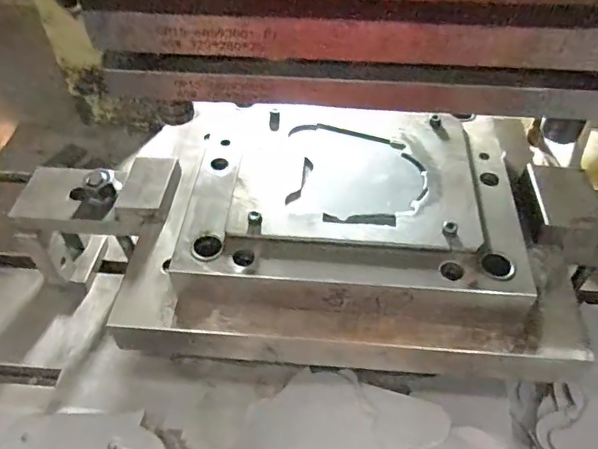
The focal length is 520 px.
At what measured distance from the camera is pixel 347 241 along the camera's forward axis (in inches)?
18.77

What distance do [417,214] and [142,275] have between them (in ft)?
0.906

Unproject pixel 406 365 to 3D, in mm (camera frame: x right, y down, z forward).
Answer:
(100, 131, 482)

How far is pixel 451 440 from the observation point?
500 millimetres

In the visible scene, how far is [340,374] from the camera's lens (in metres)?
0.566

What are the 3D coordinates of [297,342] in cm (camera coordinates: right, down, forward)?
(-0.1, 11.2, 49.1)

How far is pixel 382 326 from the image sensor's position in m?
0.469

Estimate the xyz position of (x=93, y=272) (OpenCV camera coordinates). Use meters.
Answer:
(-0.271, 0.064, 0.684)

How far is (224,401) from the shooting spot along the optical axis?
564mm

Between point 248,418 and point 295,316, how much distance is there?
0.146 m

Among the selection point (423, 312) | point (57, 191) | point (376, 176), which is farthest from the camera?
point (57, 191)

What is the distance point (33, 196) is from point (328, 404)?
1.294ft

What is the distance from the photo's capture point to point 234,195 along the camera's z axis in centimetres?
51.2

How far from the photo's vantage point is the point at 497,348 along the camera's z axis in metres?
0.466

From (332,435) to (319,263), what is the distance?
0.189 m

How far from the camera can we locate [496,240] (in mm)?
474

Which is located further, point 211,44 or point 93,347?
point 93,347

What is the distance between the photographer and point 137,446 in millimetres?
477

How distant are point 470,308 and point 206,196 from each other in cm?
26.9

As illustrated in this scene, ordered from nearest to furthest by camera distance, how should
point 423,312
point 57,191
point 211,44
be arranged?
point 211,44, point 423,312, point 57,191

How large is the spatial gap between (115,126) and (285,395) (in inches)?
22.01

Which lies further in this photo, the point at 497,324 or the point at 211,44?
the point at 497,324
